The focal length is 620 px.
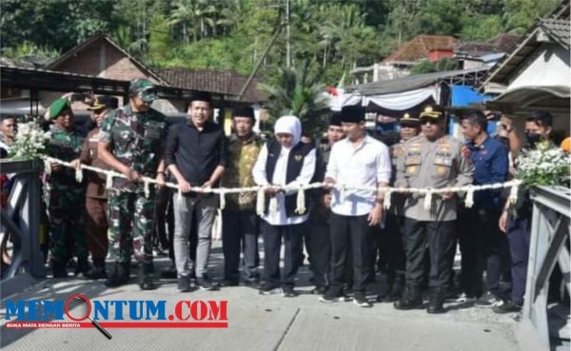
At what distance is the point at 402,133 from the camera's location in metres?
6.07

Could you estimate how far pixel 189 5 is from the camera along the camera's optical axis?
3014 inches

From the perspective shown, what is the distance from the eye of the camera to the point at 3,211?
5316 mm

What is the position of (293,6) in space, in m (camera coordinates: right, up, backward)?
(0.85, 17.81, -65.12)

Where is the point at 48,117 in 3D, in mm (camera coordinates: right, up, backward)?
(-2443, 597, -6371)

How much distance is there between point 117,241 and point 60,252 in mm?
696

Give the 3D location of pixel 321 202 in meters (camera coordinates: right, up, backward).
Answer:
(0.34, -0.25, -5.86)

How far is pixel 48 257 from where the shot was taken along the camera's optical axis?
650 centimetres

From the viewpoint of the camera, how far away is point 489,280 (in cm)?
554

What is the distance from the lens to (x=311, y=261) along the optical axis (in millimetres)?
5992

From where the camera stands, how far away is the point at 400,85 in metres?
22.2

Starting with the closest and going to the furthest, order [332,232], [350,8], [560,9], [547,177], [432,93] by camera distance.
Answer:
[547,177]
[332,232]
[560,9]
[432,93]
[350,8]

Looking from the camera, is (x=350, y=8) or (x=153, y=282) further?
(x=350, y=8)

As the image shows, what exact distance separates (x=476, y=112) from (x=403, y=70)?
48.4m

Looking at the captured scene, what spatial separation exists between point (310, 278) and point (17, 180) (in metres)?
3.03

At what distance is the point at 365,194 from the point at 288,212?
75 centimetres

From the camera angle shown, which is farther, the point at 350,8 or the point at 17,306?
the point at 350,8

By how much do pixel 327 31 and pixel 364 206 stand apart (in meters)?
63.1

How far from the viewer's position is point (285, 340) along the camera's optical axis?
4.50m

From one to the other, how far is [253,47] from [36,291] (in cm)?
6020

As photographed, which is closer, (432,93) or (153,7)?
(432,93)

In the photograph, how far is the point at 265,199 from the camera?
5.74 m

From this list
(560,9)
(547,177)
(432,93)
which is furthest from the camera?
(432,93)
